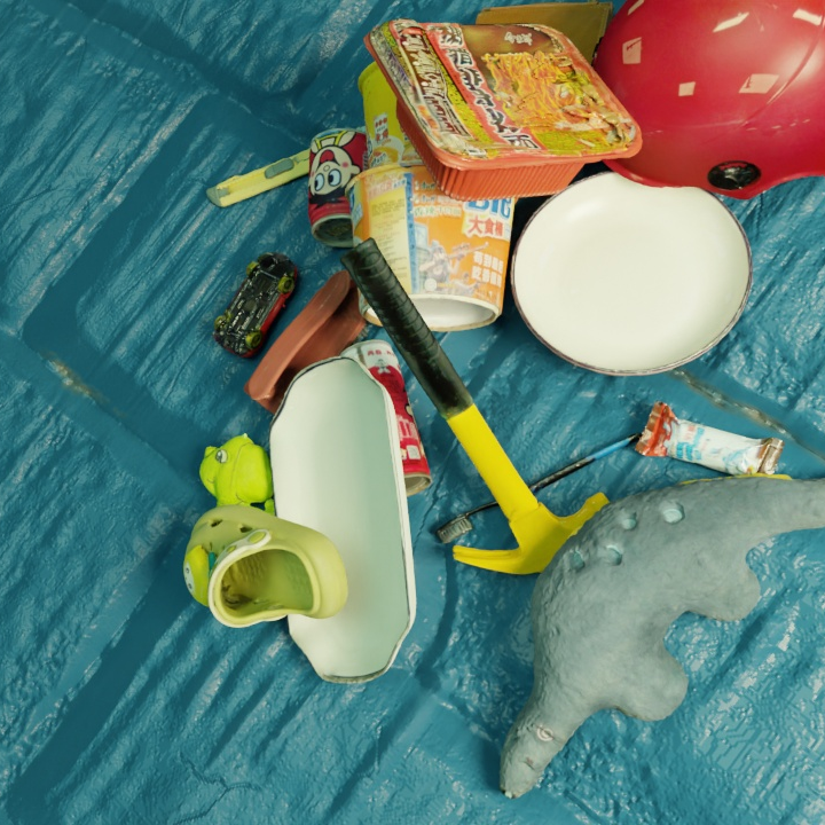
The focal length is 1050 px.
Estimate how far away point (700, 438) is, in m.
0.81
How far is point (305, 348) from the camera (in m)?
0.92
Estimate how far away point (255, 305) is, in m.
0.99
